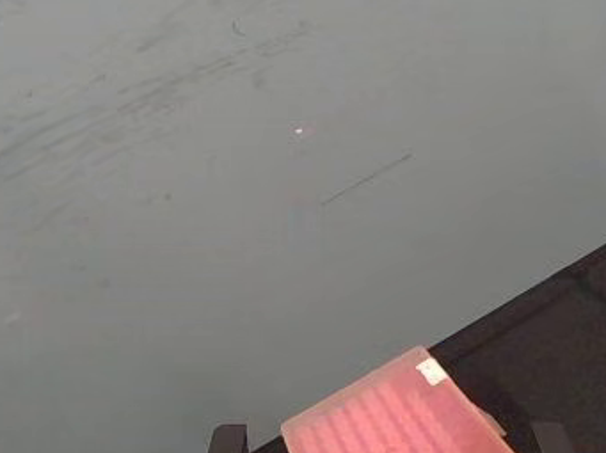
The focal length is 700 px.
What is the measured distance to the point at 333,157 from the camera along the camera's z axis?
74.7 cm

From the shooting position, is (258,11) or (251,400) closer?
(258,11)

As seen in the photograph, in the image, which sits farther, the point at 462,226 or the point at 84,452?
the point at 462,226

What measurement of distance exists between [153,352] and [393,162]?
324mm

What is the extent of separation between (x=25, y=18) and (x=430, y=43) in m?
0.40

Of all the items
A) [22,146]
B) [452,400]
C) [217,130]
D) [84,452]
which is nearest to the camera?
[452,400]

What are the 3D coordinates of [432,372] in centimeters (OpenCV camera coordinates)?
(5.8, 6.5, 31.4)

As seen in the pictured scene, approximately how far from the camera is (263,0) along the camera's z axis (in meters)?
0.68

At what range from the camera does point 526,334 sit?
0.40 m

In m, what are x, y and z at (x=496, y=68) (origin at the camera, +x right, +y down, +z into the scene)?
(0.219, -0.179, 0.771)

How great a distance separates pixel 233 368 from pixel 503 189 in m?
0.37

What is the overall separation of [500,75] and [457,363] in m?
0.47

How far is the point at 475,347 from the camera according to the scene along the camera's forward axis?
1.334ft

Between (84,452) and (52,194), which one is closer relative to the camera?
(52,194)

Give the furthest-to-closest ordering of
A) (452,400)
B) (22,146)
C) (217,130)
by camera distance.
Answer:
(217,130), (22,146), (452,400)

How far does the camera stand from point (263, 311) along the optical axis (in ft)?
2.53

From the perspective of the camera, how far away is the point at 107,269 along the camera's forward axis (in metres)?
0.71

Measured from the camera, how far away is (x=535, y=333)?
1.289 ft

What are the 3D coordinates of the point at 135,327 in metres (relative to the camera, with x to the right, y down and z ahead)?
(-0.168, 0.102, 0.731)

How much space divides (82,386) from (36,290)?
0.367 ft

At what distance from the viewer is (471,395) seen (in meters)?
0.37

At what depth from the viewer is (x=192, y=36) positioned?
672mm

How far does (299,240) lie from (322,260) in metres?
0.04
